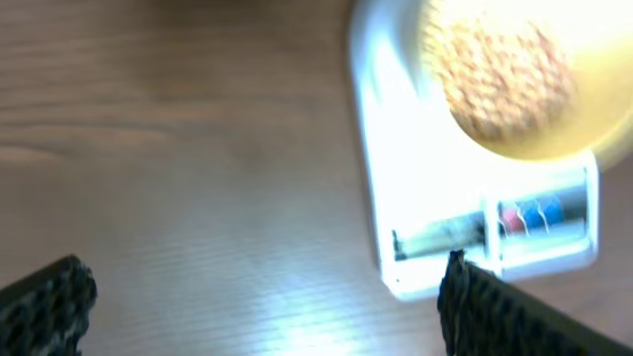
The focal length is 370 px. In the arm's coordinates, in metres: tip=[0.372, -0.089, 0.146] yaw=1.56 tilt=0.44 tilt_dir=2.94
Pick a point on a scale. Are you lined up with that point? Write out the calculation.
Scale: pixel (474, 200)
Spot straight below the gripper: (247, 196)
Offset right in the image ≈ 0.148 m
Offset up in the image ≈ 0.000 m
Image right, in the arm's axes = (cos(yaw), sin(yaw)) = (cos(1.56), sin(1.56)) = (0.011, 1.000)
Image up, in the arm's axes = (-sin(yaw), cos(yaw)) = (-1.000, 0.011)
Move = offset right * image right + offset up * image up = 0.148 * (0.011, 1.000) + 0.000 * (-1.000, 0.011) = (0.002, 0.148) m
New position = tip + move = (0.372, -0.089) + (0.002, 0.148) = (0.374, 0.059) m
Length of the move = sqrt(0.002^2 + 0.148^2) = 0.148 m
Lined up (within 0.02 m)? 0.148 >= 0.02, so no
